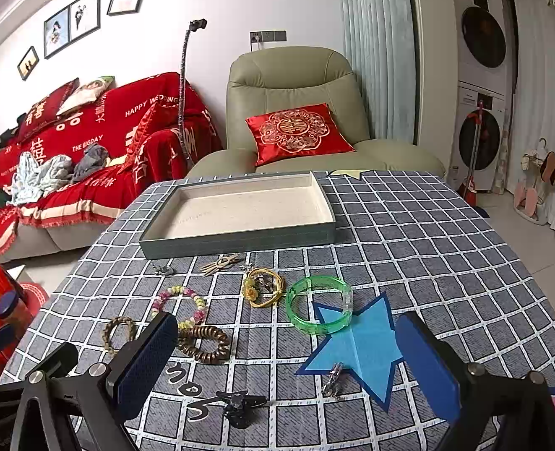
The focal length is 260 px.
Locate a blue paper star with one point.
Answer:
[359, 349]

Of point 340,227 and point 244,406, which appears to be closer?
point 244,406

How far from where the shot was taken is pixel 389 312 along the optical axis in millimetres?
249

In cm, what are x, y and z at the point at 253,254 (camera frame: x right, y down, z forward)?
(-3.4, 4.1, 35.9)

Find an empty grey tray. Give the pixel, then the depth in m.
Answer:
[233, 243], 0.356 m

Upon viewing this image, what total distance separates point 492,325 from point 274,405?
25.4cm

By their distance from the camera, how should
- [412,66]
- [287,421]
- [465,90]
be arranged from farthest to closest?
[465,90], [412,66], [287,421]

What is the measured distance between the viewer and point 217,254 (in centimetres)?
36.4

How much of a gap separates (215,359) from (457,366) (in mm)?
210

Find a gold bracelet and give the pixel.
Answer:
(262,287)

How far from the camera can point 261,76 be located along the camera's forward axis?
1266 millimetres

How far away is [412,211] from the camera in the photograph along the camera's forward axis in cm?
42.5

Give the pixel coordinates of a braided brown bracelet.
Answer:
[118,334]

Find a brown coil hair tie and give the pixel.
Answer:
(204, 344)

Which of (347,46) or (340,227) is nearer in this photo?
(340,227)

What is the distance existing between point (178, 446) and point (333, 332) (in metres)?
0.184

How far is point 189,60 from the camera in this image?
153.4 cm

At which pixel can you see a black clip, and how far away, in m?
(238, 407), 0.163 m

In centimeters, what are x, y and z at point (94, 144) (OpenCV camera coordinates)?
(-122.0, -56.0, 134.1)

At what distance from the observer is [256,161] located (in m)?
1.144

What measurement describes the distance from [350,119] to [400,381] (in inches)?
53.68

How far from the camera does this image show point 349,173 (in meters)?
0.604

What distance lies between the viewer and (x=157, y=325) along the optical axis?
0.089 meters
